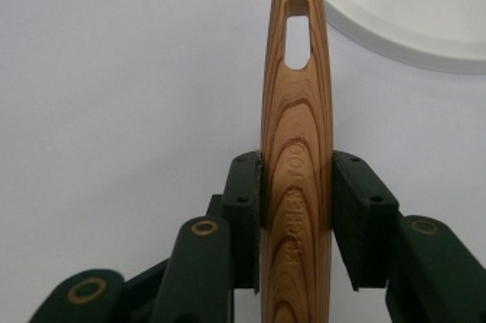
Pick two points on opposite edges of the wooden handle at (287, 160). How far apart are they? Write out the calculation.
True size: about 2.1 cm
Endpoints: (263, 160), (330, 160)
Size in pixels = 330 - 263 = 67 px
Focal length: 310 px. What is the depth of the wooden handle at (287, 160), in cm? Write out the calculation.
Distance = focal length * true size / size in pixels = 310 * 2.1 / 67 = 9.7 cm
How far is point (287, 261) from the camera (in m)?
0.091
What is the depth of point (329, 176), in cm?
9.7
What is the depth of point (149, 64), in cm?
17.1
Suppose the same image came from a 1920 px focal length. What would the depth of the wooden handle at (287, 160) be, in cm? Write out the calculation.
Distance = focal length * true size / size in pixels = 1920 * 2.1 / 67 = 60.2 cm
